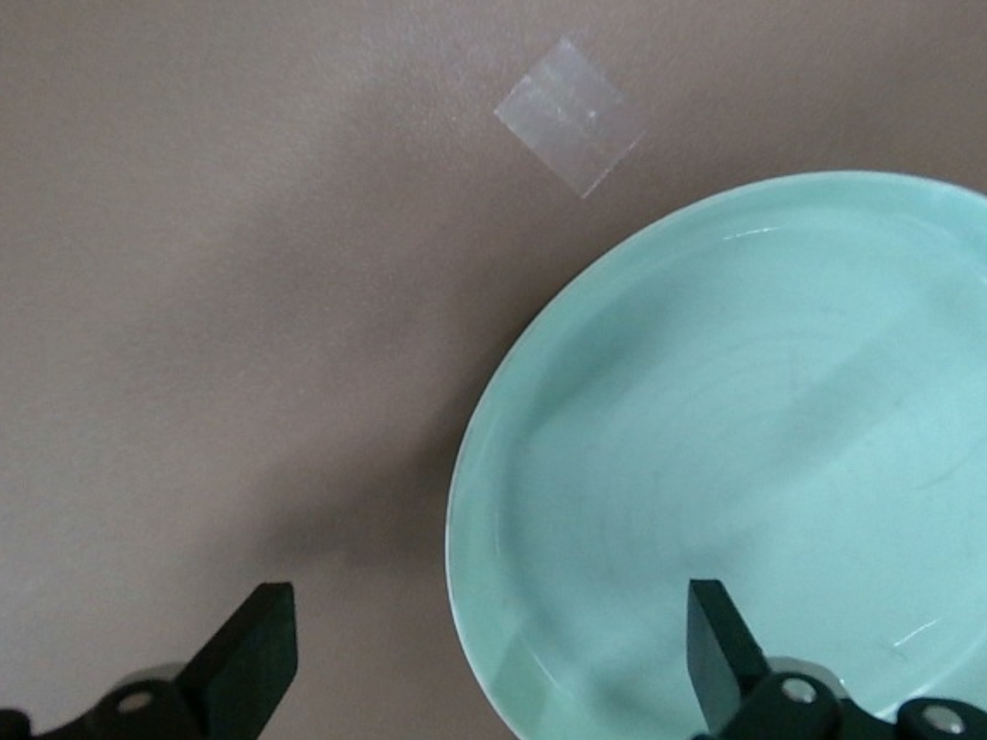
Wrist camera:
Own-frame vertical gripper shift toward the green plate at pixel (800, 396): up
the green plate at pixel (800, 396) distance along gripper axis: 1.2cm
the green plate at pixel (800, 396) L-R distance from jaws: right 7.9cm
